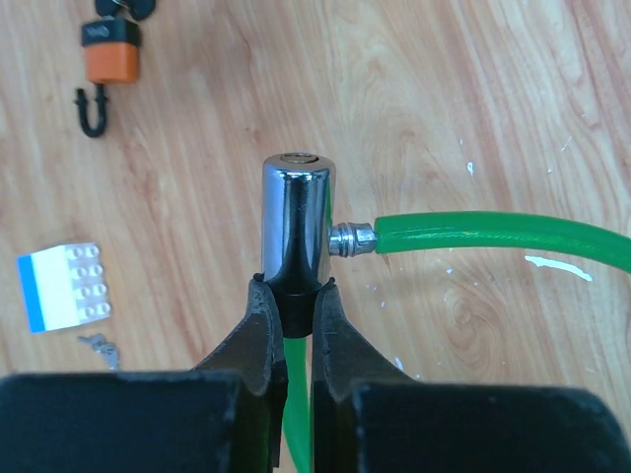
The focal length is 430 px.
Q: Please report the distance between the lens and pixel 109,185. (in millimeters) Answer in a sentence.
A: Pixel 109,185 is at a depth of 345 mm.
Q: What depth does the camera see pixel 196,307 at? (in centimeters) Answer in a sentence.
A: The depth of pixel 196,307 is 32.0 cm.
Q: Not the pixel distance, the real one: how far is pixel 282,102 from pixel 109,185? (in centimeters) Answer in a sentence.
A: Pixel 282,102 and pixel 109,185 are 16.5 cm apart.
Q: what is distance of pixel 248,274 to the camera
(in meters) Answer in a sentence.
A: The z-distance from the camera to pixel 248,274 is 0.302 m.
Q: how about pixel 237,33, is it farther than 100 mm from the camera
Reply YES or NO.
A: YES
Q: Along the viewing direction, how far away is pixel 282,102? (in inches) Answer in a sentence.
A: The distance from the camera to pixel 282,102 is 11.2 in.
